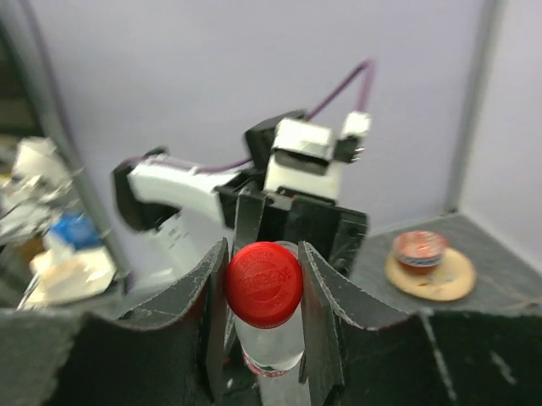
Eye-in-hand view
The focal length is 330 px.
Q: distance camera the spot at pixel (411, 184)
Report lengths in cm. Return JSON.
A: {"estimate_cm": 100.1}
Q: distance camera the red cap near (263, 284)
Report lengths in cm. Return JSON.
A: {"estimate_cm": 11.5}
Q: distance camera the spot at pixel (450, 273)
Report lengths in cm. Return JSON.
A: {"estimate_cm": 80.1}
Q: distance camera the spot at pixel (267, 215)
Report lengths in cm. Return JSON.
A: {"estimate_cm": 27.9}
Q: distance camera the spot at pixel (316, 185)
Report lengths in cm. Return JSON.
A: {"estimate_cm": 26.5}
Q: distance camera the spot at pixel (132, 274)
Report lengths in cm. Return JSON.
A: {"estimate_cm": 93.0}
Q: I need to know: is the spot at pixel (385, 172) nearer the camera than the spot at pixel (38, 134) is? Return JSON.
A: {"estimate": false}
